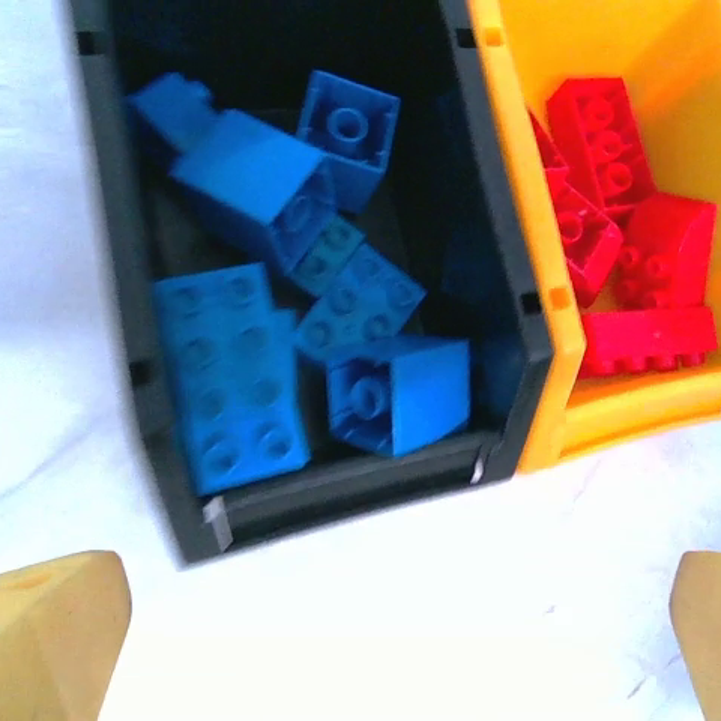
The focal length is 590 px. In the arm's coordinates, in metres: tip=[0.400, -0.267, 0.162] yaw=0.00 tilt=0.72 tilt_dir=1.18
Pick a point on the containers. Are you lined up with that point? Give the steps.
Containers: pixel (645, 407)
Where the gripper would land if it went straight down: (295, 533)
Error right in the picture ≈ 0.133 m
Error up in the picture ≈ 0.043 m
Picture right, in the arm's axes = (cos(yaw), sin(yaw)) = (cos(0.00), sin(0.00)) = (1.000, 0.000)
Picture up, in the arm's axes = (-sin(yaw), cos(yaw)) = (0.000, 1.000)
Move = error right · picture right + error up · picture up = 0.133 · (1.000, 0.000) + 0.043 · (0.000, 1.000) = (0.133, 0.043) m
Goal = tip + move = (0.400, -0.267) + (0.133, 0.043) = (0.533, -0.224) m
Distance to move = √(0.133² + 0.043²) = 0.140 m
Lined up (within 0.02 m)? 0.140 ≥ 0.02, so no
